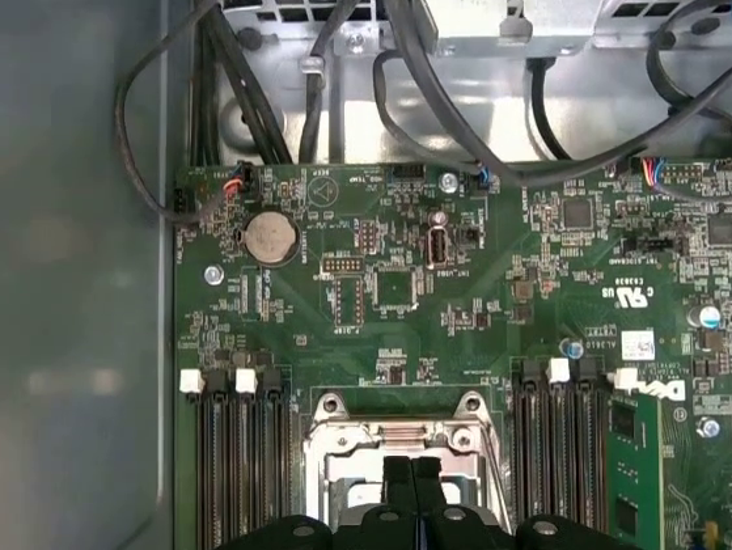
Which is at a greater distance from the camera, point [261, 204] or point [397, 507]? -> point [261, 204]
How far away does point [610, 396] sit from the point where this was shot? (in m) -> around 0.189 m
How far away does point [5, 483] sit from the point where this was shot? (in m) -> around 0.121 m
How far does point [724, 118] lie from the point of view of this shot? (in m) -> around 0.198 m
between point [411, 487] and point [364, 197] which is further from camera -> point [364, 197]
